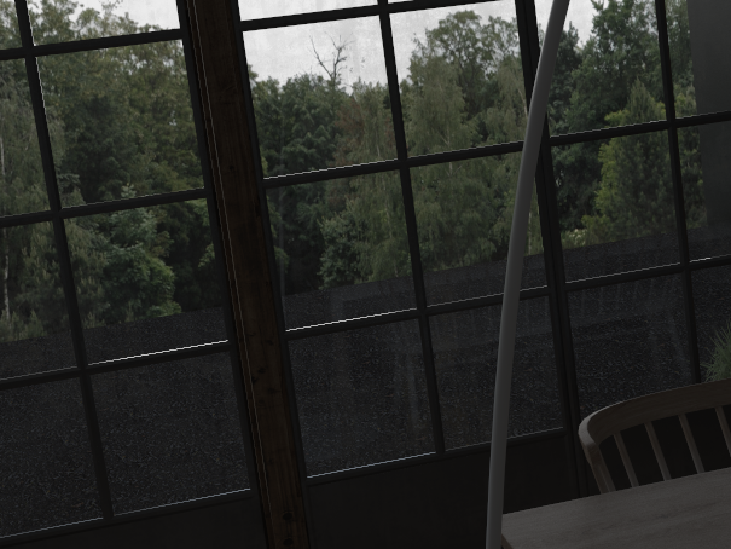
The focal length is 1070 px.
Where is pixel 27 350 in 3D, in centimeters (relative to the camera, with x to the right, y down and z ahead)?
(-91, 20, 291)

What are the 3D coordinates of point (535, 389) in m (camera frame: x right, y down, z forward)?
(0.51, 0.34, 3.17)

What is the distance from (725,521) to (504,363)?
567 mm

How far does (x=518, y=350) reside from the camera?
3.14 meters

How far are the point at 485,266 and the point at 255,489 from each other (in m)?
0.91

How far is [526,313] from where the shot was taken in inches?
123

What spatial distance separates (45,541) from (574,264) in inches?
66.2

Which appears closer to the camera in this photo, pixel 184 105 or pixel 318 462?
pixel 184 105

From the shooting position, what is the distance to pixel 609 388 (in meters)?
3.21

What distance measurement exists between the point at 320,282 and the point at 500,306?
0.53 meters

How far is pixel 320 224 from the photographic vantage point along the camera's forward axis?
2.99 meters

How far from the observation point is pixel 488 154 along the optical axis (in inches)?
120

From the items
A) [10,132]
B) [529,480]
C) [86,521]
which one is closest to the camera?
[10,132]

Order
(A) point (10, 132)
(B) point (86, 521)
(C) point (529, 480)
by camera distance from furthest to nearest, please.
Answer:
1. (C) point (529, 480)
2. (B) point (86, 521)
3. (A) point (10, 132)

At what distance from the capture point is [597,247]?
3.14m

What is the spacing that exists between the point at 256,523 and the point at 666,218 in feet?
4.88

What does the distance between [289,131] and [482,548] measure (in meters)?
1.36

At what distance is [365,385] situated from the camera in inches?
121

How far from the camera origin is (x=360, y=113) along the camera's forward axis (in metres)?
2.96

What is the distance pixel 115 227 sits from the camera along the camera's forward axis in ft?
9.52

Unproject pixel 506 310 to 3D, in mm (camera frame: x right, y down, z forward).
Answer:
(179, 45, 1345)

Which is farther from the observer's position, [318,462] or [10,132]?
[318,462]

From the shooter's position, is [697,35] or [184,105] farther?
[697,35]
